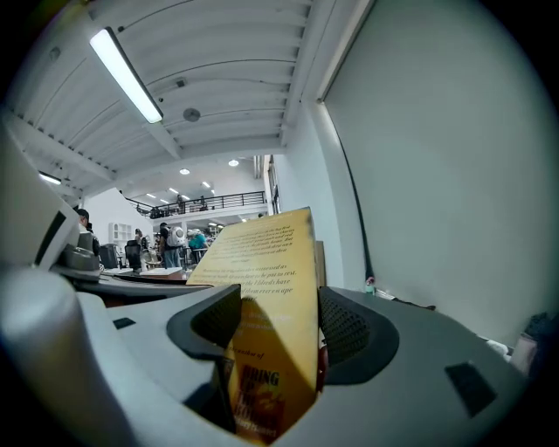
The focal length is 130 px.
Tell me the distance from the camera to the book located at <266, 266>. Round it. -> 11 cm
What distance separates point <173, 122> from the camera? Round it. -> 131 cm
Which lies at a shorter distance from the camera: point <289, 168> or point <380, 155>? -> Point <380, 155>
